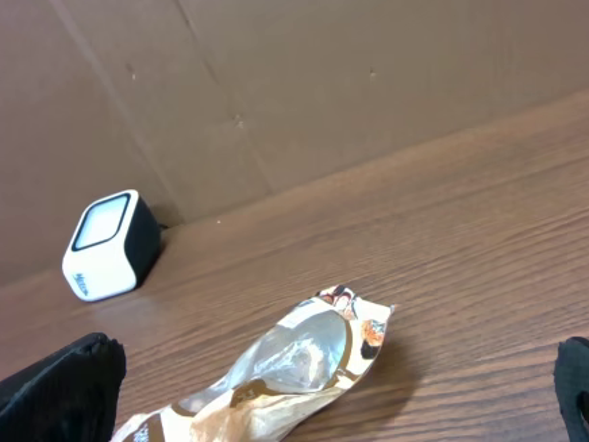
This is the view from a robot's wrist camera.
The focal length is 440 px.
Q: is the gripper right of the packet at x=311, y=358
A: yes
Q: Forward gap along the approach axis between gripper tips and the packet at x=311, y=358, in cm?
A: 13 cm
